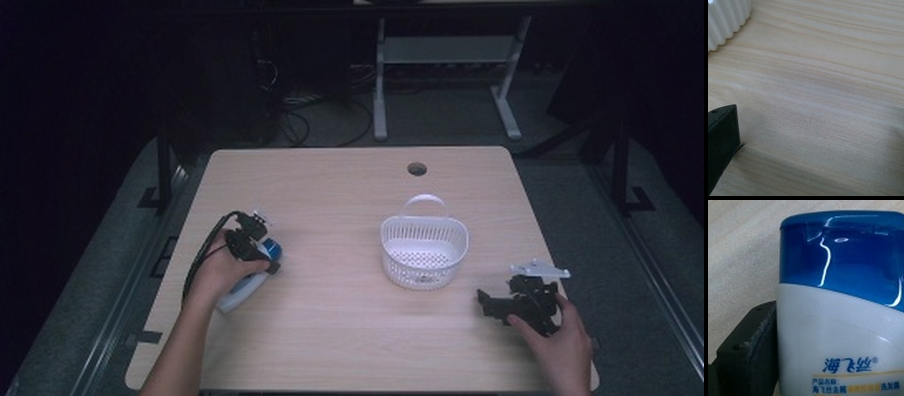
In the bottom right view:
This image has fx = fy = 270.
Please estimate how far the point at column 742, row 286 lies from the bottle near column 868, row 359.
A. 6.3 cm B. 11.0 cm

A

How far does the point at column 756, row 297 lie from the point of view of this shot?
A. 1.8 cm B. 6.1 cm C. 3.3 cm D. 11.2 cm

D

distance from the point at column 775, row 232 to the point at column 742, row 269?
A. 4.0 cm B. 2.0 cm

B

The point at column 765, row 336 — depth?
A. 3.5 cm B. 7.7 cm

B

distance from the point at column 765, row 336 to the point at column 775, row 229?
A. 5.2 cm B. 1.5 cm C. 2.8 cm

A

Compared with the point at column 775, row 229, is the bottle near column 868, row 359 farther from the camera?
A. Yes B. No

B

